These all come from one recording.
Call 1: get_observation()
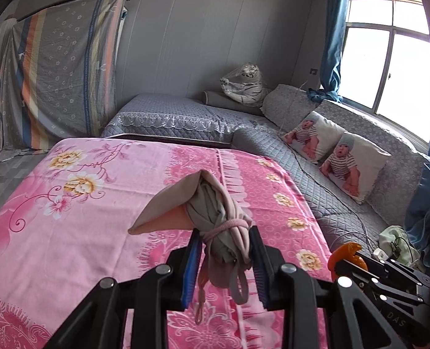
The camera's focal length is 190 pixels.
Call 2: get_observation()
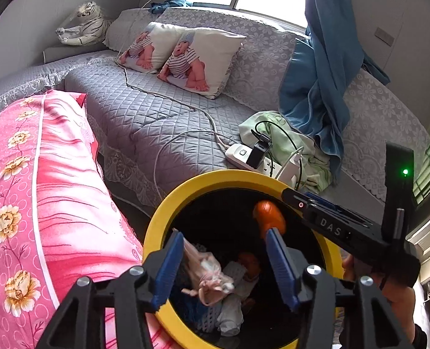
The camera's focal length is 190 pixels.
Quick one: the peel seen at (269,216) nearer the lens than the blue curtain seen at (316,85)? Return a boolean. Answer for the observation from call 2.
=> true
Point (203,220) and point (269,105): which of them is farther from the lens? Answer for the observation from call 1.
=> point (269,105)
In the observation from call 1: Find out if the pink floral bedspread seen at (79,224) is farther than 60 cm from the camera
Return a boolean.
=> false
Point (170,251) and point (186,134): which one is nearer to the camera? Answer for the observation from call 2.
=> point (170,251)
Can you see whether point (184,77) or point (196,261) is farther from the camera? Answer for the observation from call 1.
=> point (184,77)
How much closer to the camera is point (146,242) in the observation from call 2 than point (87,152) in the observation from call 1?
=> 26.0 cm
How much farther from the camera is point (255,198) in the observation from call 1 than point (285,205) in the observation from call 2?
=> 11.5 cm
